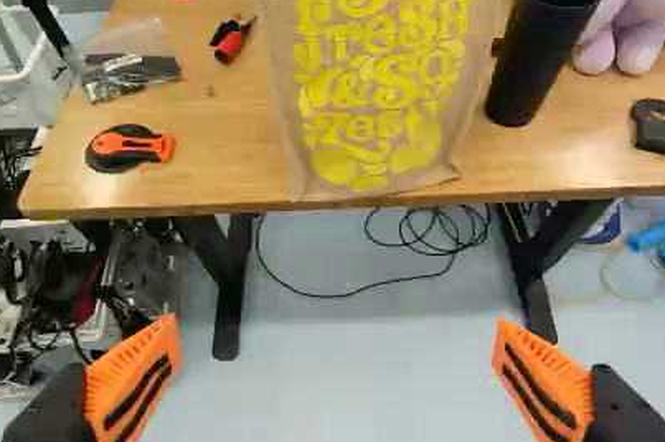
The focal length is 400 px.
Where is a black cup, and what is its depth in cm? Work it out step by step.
Pixel: (523, 81)
Opposite edges: (505, 31), (567, 62)
Apparent span = sqrt((567 - 505)^2 + (62 - 31)^2) = 69 px
True span: about 8.1 cm
Distance from the camera = focal length * true span / apparent span = 400 * 8.1 / 69 = 47.0 cm
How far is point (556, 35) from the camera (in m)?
0.429
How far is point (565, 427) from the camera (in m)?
0.125
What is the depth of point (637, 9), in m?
0.533
